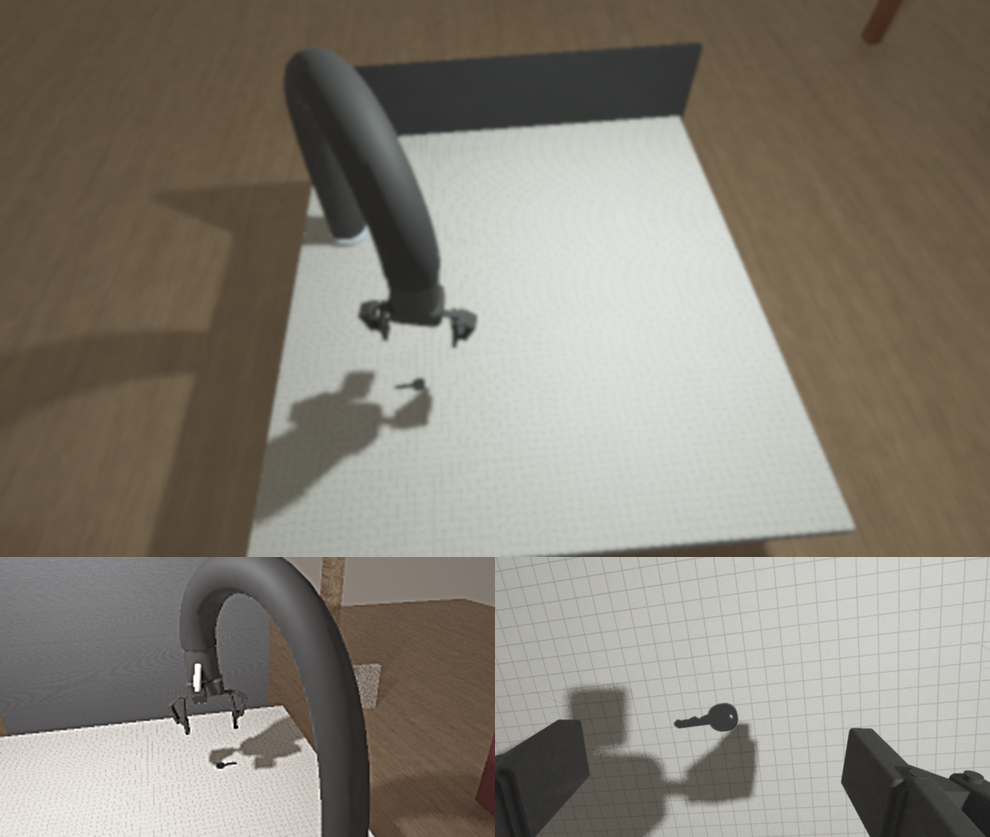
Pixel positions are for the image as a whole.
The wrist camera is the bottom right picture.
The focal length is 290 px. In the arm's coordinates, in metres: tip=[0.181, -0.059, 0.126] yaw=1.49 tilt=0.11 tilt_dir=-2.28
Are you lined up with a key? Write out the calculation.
Key: at (714, 718)
Going straight down, the gripper lands at: (743, 687)
Offset right in the image ≈ -0.023 m
Offset up in the image ≈ -0.027 m
Image right, in the arm's axes = (cos(yaw), sin(yaw)) = (cos(1.49), sin(1.49)) = (0.081, 0.997)
Image up, in the arm's axes = (-sin(yaw), cos(yaw)) = (-0.997, 0.081)
Move = offset right × image right + offset up × image up = -0.023 × (0.081, 0.997) + (-0.027) × (-0.997, 0.081) = (0.025, -0.025) m
New position = tip + move = (0.181, -0.059) + (0.025, -0.025) = (0.206, -0.084) m
Distance to move = √(0.025² + (-0.025)²) = 0.035 m
Lined up (within 0.02 m)? 0.035 ≥ 0.02, so no
